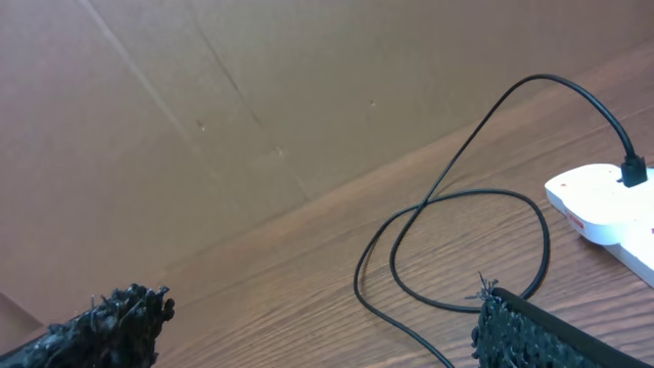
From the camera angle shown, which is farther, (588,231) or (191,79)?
(191,79)

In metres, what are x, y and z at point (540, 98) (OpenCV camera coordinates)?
(0.352, -0.137, 0.536)

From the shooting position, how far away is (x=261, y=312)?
18.15 inches

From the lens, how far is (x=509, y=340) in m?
0.08

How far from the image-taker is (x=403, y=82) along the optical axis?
0.56 m

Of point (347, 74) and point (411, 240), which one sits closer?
point (411, 240)

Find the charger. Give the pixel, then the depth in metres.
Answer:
(604, 205), 0.257 metres

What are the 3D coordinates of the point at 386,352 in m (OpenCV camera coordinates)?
(0.060, 0.162, 0.315)

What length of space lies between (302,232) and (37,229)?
632mm

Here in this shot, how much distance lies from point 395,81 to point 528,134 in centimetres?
21.8

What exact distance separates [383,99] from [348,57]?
9.2 cm

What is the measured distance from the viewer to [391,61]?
21.46 inches

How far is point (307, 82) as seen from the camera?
56.7 cm

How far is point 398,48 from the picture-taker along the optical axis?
0.54 metres

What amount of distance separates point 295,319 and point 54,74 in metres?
0.59

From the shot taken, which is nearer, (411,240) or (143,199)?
(411,240)

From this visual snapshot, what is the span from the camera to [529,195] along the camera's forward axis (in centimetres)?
38.0

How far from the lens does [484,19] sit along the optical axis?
510 millimetres
